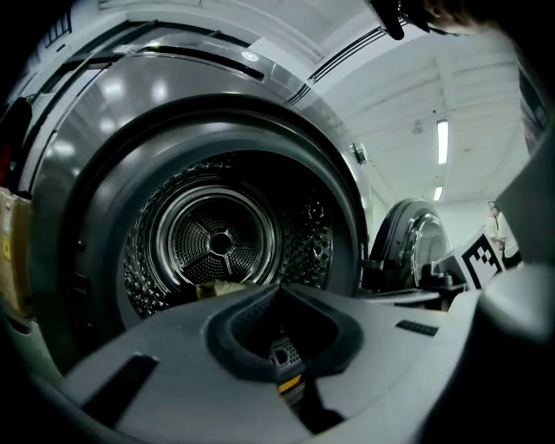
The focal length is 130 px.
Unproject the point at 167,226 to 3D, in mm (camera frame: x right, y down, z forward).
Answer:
(-414, 26, 400)

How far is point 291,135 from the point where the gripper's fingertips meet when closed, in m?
0.178

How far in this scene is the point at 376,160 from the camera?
2.514 metres

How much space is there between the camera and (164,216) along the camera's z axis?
0.378 metres

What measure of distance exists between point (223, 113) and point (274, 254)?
1.974ft

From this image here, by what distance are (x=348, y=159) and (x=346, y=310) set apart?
0.260 meters

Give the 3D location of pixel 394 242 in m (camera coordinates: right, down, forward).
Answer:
(0.264, 0.052, 0.239)

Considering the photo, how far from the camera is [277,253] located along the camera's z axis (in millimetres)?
636

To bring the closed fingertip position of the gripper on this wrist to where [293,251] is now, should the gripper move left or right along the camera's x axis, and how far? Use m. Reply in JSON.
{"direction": "right", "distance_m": 0.057}

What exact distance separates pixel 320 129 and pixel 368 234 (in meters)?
0.254

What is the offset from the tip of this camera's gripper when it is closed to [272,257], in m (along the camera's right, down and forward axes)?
(-0.038, 0.137, 0.523)

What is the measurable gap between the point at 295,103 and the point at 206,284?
44.6 cm

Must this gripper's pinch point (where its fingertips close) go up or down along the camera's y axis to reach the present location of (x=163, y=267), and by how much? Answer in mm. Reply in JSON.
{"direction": "down", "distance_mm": 119}

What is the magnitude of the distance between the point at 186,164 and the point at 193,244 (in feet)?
1.531

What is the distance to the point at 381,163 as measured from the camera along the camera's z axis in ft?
8.318

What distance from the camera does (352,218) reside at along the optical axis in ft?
0.833

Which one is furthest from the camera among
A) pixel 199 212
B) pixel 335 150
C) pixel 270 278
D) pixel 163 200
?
pixel 270 278

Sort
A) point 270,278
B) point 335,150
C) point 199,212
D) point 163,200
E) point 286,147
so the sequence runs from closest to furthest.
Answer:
point 286,147
point 335,150
point 163,200
point 199,212
point 270,278

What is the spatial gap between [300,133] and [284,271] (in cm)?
55.1

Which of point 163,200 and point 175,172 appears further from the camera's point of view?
point 163,200

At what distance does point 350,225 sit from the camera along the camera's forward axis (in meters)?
0.252

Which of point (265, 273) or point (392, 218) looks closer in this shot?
point (392, 218)

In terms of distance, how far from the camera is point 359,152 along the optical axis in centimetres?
27.7

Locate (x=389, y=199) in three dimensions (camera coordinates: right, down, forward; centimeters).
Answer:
(406.3, -76.6, 389.3)

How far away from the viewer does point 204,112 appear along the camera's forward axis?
0.094 metres

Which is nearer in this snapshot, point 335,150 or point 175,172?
point 175,172

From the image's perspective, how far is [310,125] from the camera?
0.533 ft
